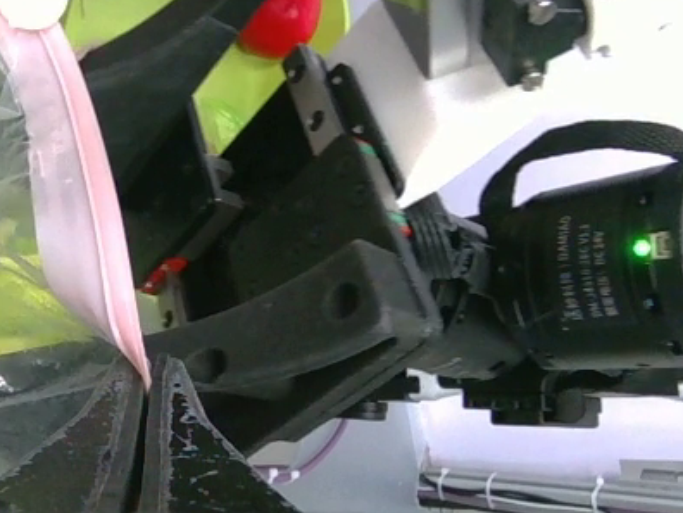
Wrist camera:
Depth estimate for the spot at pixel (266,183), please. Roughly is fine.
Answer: ~224 millimetres
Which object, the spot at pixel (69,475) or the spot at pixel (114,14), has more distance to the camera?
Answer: The spot at pixel (114,14)
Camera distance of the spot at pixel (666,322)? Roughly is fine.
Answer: ~205 millimetres
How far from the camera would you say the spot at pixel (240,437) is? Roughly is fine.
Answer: ~177 millimetres
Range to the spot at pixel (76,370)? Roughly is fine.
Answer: ~158 millimetres
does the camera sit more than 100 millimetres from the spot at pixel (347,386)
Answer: Yes
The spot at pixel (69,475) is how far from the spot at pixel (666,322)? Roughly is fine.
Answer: ~166 millimetres
